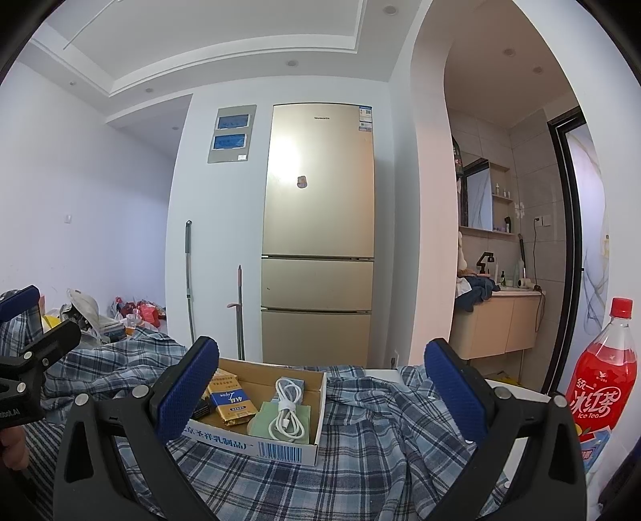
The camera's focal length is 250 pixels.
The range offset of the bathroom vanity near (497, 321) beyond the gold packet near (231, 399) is 88 cm.
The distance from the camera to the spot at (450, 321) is 121 cm.
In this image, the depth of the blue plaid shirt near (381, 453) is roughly 23 cm.
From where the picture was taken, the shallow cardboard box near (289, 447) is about 21 cm away.
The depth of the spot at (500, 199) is 158 cm.
